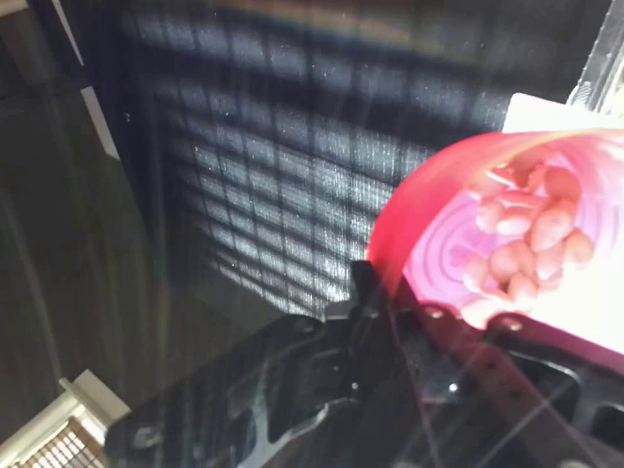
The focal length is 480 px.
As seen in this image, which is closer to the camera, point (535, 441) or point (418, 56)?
point (535, 441)

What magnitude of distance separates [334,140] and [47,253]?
1.15 m

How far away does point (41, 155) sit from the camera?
118.5 centimetres

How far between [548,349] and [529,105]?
278mm

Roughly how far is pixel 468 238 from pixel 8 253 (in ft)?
4.53

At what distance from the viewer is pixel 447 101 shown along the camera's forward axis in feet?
1.25

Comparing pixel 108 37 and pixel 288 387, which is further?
pixel 108 37

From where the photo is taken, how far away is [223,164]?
0.64 meters

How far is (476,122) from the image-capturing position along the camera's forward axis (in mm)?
377

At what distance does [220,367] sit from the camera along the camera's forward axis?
4.06 inches

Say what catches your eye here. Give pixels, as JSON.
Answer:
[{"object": "pink bowl", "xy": [409, 207]}]

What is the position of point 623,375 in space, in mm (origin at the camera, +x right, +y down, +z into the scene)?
(66, 30, 104)

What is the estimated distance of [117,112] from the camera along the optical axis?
738 millimetres

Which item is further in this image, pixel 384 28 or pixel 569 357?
pixel 384 28

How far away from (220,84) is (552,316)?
450mm

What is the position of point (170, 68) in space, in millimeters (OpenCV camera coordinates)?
(-175, -205, 586)

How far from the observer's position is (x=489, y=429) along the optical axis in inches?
3.42

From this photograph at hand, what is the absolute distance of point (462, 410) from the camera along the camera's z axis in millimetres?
94
